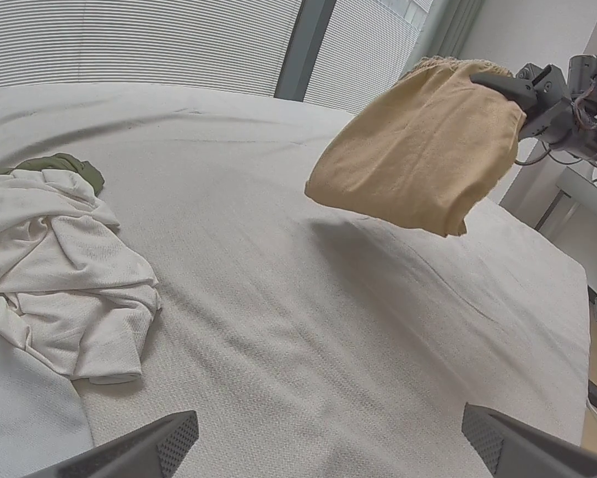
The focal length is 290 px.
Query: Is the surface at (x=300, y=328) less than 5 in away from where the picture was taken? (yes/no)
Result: no
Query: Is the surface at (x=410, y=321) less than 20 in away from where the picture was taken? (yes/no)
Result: yes
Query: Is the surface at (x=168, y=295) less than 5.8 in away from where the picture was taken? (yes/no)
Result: no
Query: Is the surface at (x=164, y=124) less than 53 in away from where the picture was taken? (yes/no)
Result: yes
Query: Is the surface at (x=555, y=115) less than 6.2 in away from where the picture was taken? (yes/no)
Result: no
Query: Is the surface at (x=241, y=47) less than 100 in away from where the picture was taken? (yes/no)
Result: yes
